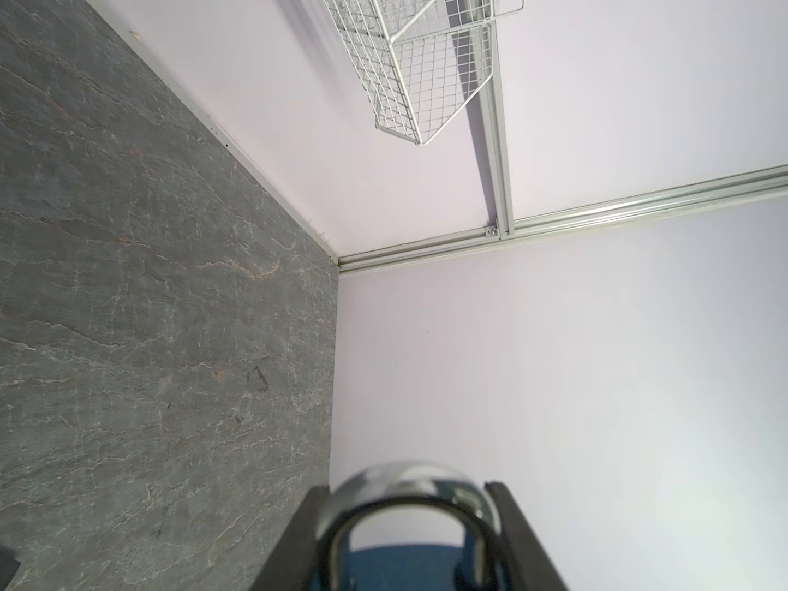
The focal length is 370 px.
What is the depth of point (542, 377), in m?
0.70
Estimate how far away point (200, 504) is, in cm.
41.7
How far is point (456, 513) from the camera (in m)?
0.07
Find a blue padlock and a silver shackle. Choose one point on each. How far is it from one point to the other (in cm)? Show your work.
Blue padlock: pixel (401, 586), depth ~ 6.5 cm
Silver shackle: pixel (405, 482), depth ~ 7.0 cm
Difference in the image plane ~ 1.5 cm
Depth difference = 7.0 - 6.5 = 0.5 cm
Total distance = sqrt(difference in the image plane**2 + depth difference**2) = sqrt(1.5**2 + 0.5**2) = 1.6 cm
